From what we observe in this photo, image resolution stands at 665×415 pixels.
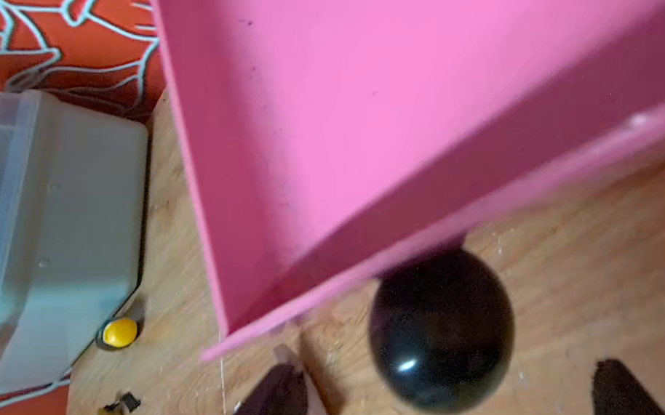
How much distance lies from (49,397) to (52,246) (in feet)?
1.377

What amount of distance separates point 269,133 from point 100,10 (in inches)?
18.94

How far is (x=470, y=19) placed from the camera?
10.5 cm

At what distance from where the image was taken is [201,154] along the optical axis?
0.168 meters

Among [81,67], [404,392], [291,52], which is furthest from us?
[81,67]

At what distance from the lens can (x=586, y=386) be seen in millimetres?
131

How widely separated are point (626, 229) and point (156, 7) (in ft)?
0.553

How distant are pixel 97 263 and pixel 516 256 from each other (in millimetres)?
490

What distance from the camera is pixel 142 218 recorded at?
0.617 metres

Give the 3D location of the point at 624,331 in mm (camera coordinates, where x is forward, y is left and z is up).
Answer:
(121, -76, -31)

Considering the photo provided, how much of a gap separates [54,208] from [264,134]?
0.440m

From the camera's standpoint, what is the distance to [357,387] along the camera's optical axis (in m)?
0.227

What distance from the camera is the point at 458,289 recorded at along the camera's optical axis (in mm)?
102

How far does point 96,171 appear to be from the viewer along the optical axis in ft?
1.909

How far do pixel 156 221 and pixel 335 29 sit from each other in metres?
0.460

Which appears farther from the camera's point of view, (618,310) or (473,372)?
(618,310)

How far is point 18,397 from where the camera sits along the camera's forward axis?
0.859 metres

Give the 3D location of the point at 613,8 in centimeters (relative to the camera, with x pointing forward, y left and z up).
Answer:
(8.3, -5.5, 3.6)

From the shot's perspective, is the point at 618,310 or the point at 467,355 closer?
the point at 467,355

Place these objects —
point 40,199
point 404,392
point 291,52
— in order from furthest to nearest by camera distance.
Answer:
point 40,199 → point 291,52 → point 404,392

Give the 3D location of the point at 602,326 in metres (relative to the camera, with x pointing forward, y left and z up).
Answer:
(0.127, -0.073, -0.031)

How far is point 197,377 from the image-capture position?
1.314 feet

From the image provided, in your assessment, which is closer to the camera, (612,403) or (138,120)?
(612,403)
